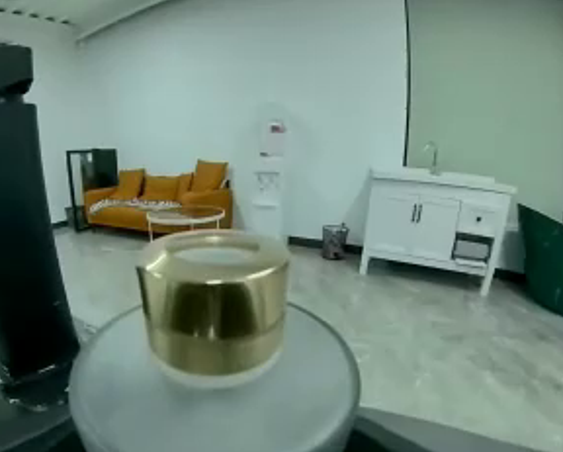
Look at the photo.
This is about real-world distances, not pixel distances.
how far point (128,271) from point (26,376)
approx. 2.43 m
Looking at this photo, what's the depth of point (333,124)?
approx. 2.78 m
distance from camera to point (81,153)?
approx. 3.32 m
Say the depth of point (129,253).
approx. 2.70 m
Estimate how far from the lens point (360,194) is.
approx. 2.82 m
What's the range from the camera to point (356,196)?
approx. 2.83 m
Point (26,376) — depth?
approx. 0.12 m
